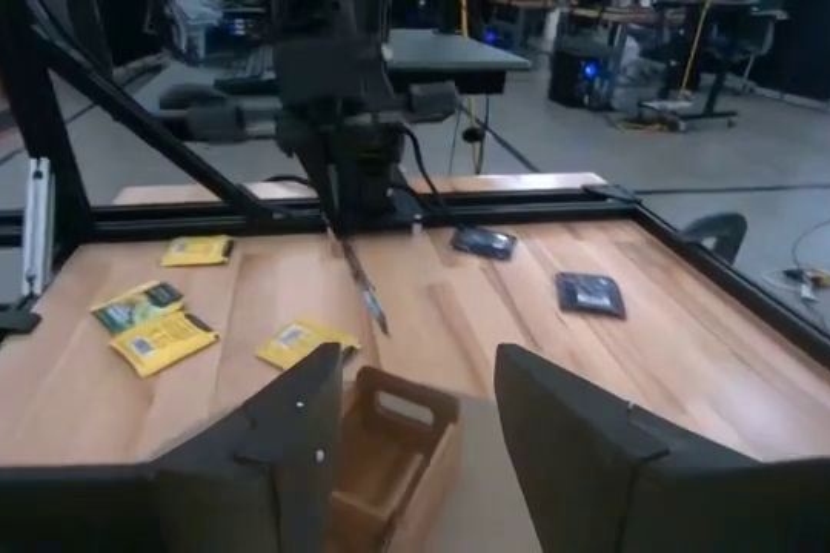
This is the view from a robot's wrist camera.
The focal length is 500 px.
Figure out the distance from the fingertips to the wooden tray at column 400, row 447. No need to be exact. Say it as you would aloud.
Ten inches
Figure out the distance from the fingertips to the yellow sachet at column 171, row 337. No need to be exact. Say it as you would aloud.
Fifteen inches
